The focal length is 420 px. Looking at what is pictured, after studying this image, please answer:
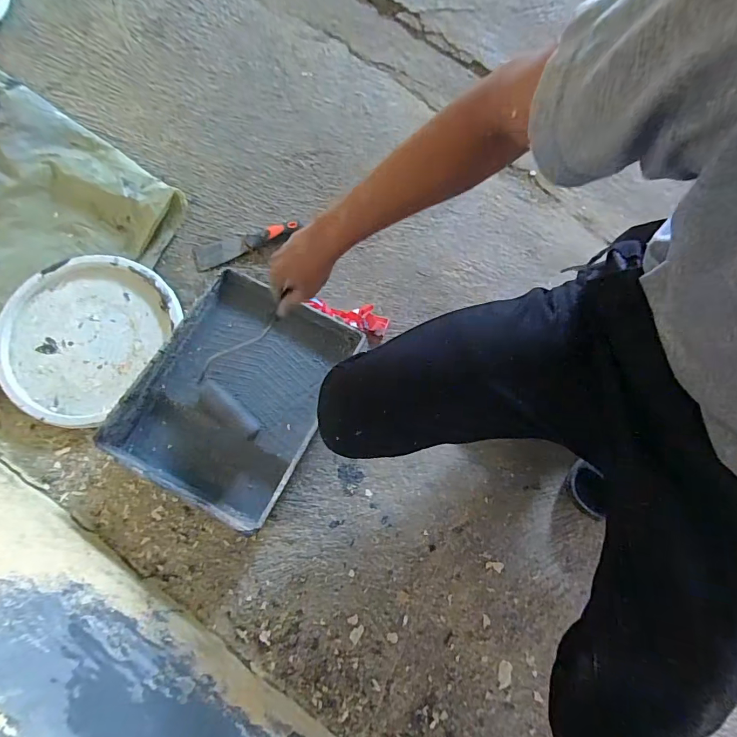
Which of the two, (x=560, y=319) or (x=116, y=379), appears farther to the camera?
(x=116, y=379)

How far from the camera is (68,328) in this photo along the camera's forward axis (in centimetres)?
74.3

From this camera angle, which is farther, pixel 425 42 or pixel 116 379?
pixel 425 42

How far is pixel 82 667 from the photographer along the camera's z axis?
0.434 m

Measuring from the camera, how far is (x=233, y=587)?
64.5cm

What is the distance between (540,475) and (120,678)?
0.617m

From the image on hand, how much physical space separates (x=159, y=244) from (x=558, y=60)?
746 millimetres

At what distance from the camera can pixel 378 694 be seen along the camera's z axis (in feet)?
2.024

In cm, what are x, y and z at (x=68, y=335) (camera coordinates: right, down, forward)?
(-52.6, -5.7, 73.9)

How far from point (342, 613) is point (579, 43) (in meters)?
0.700

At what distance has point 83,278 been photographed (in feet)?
2.508

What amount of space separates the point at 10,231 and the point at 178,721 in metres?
0.856

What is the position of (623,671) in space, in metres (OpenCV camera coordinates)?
(0.283, 0.335, 0.466)

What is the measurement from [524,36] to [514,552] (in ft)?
3.324

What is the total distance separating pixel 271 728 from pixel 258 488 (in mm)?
302

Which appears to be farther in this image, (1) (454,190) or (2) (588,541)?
(2) (588,541)

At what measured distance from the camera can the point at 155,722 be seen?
0.432 metres

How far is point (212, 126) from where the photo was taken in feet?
2.836

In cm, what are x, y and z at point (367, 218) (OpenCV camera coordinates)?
(-0.1, -16.1, 45.3)

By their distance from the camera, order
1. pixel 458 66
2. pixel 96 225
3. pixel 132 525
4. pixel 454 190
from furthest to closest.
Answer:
pixel 458 66 > pixel 96 225 > pixel 132 525 > pixel 454 190

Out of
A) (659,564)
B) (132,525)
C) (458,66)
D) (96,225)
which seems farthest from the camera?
(458,66)

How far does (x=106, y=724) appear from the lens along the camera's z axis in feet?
1.298

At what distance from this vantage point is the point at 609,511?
1.811 ft
